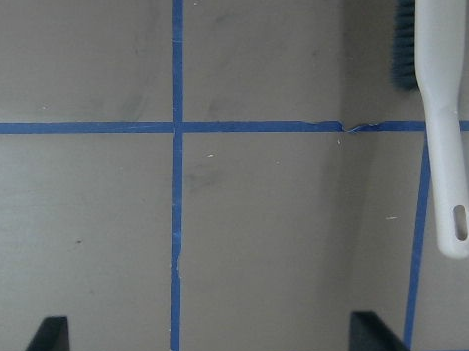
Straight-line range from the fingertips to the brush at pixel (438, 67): 316 mm.
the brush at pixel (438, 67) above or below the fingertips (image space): Above.
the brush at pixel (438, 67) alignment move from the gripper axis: 201 mm to the right, 111 mm up.
